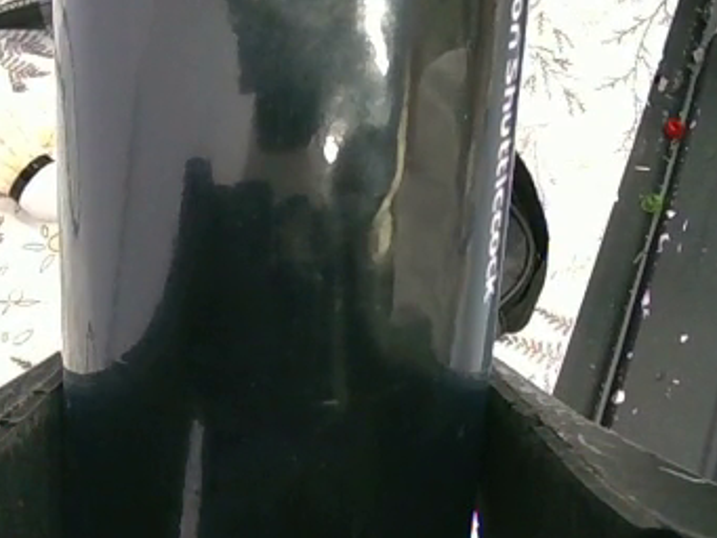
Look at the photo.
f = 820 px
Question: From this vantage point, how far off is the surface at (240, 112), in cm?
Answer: Roughly 8.8 cm.

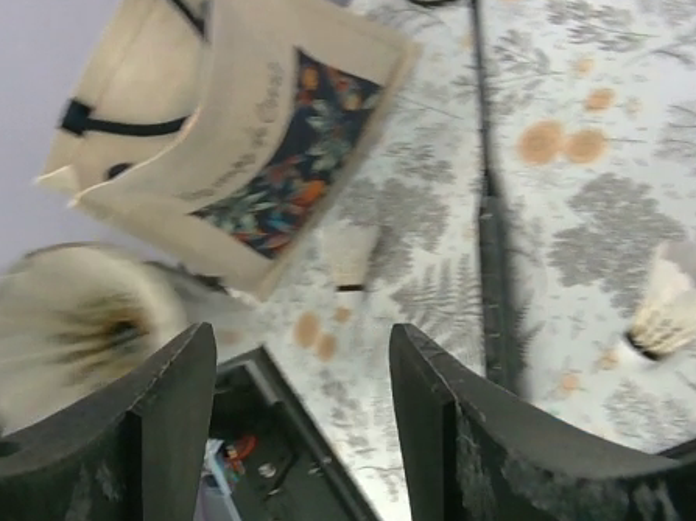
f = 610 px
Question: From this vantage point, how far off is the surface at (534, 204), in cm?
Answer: Roughly 50.6 cm.

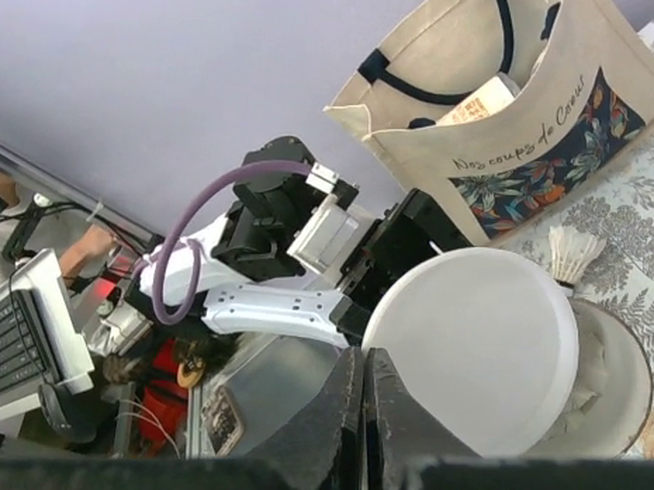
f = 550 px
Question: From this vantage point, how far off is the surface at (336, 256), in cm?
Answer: Roughly 39.7 cm.

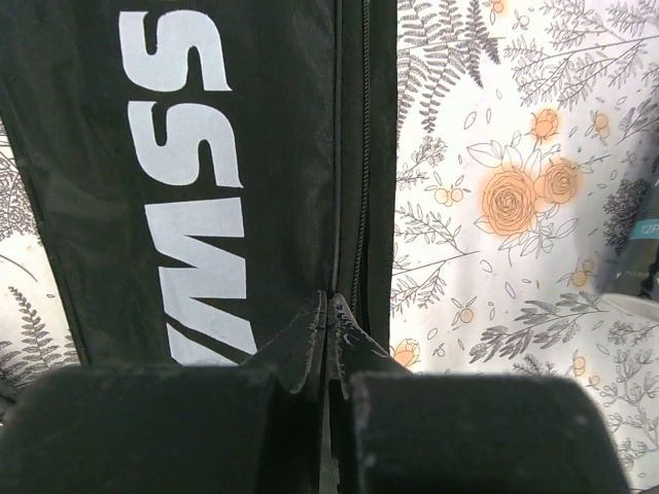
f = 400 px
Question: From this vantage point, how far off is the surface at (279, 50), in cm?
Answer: Roughly 20.7 cm.

